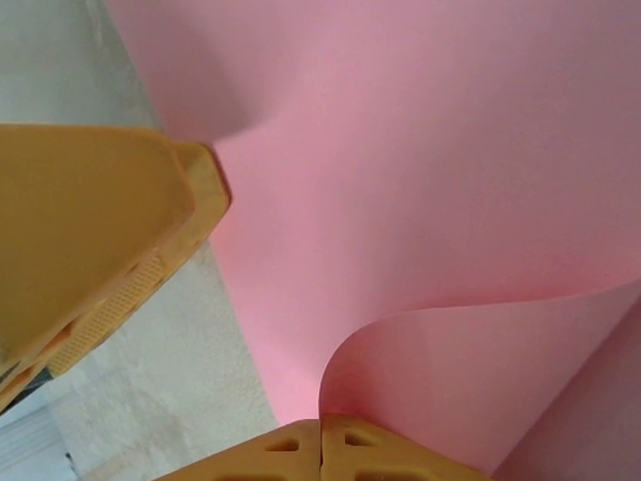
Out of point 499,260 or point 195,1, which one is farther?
point 195,1

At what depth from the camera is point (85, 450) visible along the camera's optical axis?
0.471 m

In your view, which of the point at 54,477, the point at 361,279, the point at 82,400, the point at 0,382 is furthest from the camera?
the point at 54,477

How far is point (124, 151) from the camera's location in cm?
7.7

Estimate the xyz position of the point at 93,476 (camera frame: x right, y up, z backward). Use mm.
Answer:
(-233, -242, -512)

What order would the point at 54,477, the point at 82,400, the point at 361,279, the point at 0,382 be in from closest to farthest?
1. the point at 0,382
2. the point at 361,279
3. the point at 82,400
4. the point at 54,477

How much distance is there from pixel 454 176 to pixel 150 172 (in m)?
0.045

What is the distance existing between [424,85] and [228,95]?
0.148ft

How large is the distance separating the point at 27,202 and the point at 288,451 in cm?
5.1

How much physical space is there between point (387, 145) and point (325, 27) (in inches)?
0.75

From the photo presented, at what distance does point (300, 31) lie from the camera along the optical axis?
0.253 ft

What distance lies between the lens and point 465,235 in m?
0.068

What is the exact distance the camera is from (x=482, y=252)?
67mm

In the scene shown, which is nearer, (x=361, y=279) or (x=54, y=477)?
(x=361, y=279)

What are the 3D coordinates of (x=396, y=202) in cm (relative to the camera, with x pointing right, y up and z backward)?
(1.1, 0.6, -7.5)

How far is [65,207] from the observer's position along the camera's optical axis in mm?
69

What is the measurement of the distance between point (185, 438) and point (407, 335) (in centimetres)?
15.1

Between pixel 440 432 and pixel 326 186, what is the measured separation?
4.4cm

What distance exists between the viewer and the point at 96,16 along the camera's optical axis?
0.413 feet

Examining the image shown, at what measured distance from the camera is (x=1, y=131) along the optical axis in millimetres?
66

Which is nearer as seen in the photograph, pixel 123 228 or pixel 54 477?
pixel 123 228

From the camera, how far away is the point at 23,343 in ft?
0.208

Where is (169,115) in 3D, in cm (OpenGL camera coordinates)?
(-3.4, 2.8, -11.6)
